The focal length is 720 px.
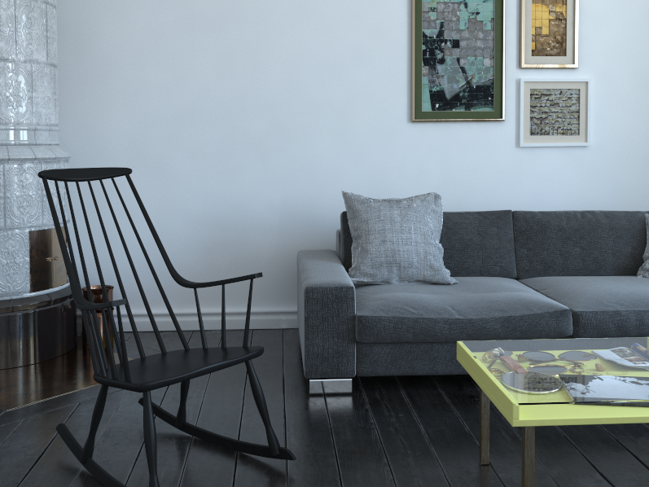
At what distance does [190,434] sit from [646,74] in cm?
334

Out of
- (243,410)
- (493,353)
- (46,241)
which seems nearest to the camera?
(243,410)

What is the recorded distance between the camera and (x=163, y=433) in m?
2.80

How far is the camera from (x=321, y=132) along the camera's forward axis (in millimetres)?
4168

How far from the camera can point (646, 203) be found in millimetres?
4361

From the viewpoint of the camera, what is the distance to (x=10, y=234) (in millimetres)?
3507

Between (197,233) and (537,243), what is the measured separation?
6.31ft

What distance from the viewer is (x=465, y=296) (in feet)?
11.1

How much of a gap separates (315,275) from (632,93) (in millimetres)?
2365

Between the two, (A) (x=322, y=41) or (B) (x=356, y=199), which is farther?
(A) (x=322, y=41)

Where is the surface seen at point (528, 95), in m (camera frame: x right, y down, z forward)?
(1.22, -0.88, 4.21)

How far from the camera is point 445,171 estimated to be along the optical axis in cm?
425

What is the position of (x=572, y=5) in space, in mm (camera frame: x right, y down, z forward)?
(1473, -1413, 4150)

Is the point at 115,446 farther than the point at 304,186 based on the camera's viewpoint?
No

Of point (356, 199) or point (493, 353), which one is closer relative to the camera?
point (356, 199)

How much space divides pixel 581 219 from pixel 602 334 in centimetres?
94

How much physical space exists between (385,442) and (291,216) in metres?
1.80

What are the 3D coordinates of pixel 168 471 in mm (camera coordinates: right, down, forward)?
(-520, 758, 2485)

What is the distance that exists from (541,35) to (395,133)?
1.05 metres

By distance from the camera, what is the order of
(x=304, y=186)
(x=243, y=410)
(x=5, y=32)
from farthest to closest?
(x=304, y=186) → (x=5, y=32) → (x=243, y=410)

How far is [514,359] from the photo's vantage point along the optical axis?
11.0 metres

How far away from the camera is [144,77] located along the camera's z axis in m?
4.06

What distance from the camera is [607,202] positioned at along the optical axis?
4343 mm
